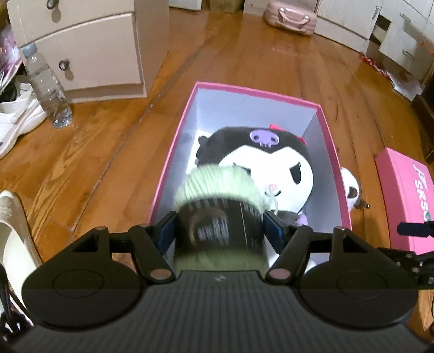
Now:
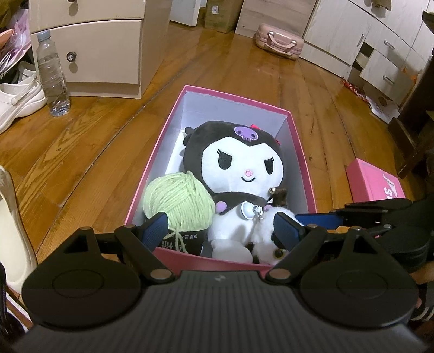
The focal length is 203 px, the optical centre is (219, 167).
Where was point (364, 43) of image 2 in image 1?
[379, 15]
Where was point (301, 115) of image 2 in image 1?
[323, 99]
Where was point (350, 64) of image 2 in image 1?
[367, 38]
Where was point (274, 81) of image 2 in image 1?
[291, 61]
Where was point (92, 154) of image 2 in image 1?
[99, 168]
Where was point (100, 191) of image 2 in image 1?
[111, 210]
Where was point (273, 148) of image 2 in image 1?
[299, 151]
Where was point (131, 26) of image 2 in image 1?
[122, 22]
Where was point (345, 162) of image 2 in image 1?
[374, 150]
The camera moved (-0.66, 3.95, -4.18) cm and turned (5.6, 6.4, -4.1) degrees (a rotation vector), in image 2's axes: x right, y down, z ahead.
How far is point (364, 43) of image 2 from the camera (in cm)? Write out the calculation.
Match in image 1: (379, 15)
Lens distortion: too large to triangulate
Estimated depth ≈ 87.1 cm
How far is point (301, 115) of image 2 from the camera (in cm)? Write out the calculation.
Match in image 1: (323, 99)
Lens distortion: too large to triangulate
Estimated depth ≈ 58.3 cm
